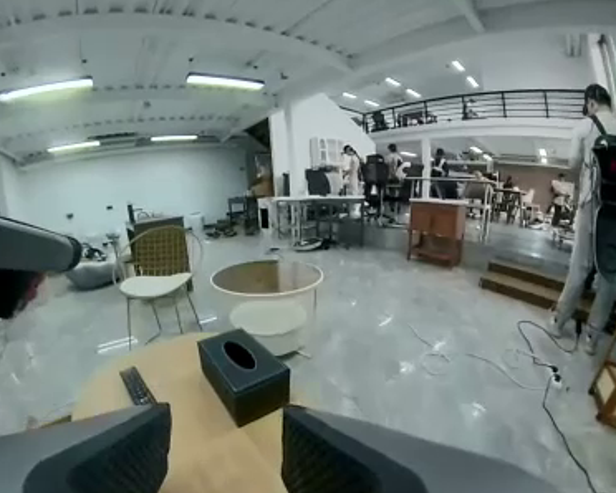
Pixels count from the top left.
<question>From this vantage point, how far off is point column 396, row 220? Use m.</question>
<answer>4.60 m</answer>
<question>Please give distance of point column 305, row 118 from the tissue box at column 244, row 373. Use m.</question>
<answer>5.77 m</answer>
